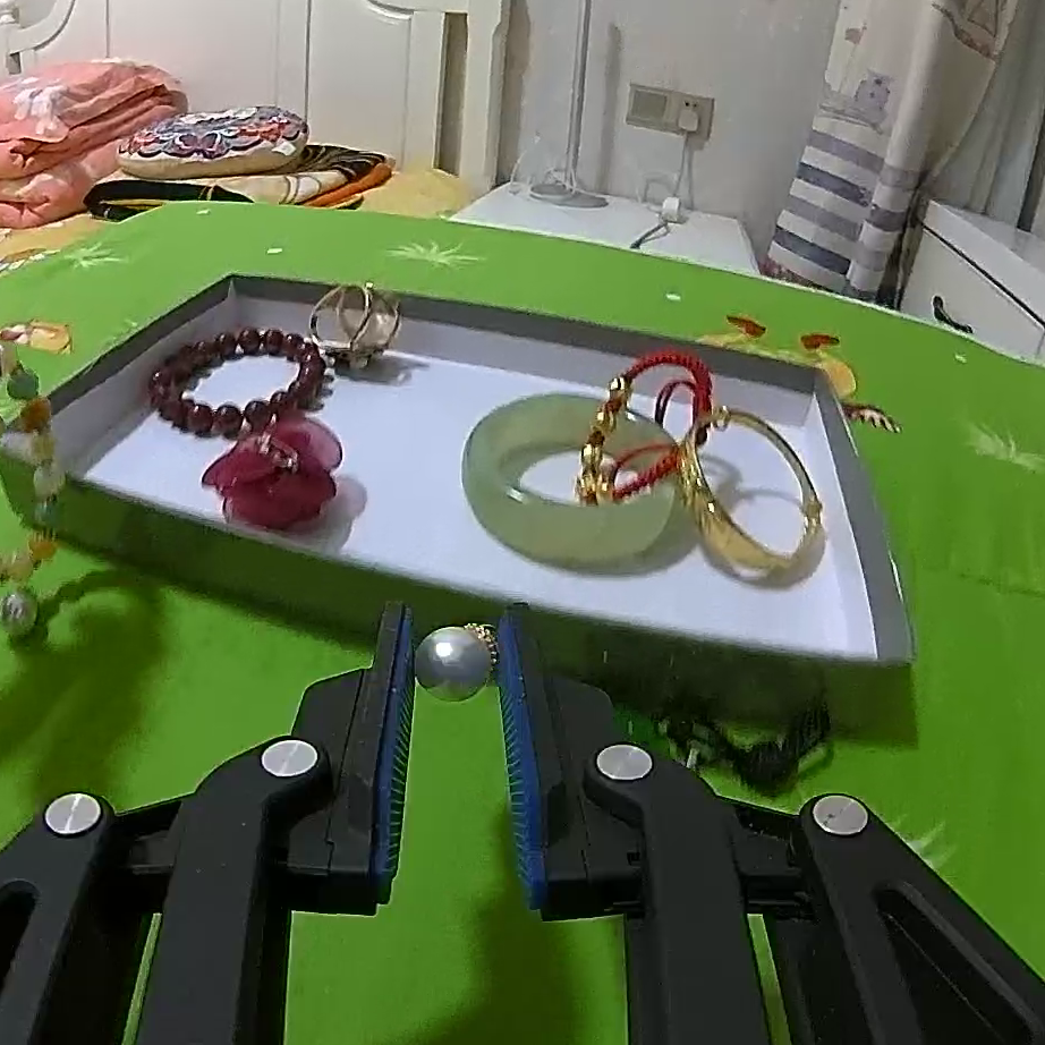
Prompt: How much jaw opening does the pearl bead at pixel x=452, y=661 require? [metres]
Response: About 0.014 metres

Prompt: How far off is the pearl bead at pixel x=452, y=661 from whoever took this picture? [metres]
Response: About 0.121 metres

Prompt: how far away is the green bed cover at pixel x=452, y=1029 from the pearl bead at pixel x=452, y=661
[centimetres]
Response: About 8.0 centimetres

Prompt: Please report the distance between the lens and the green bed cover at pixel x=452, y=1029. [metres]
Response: About 0.105 metres

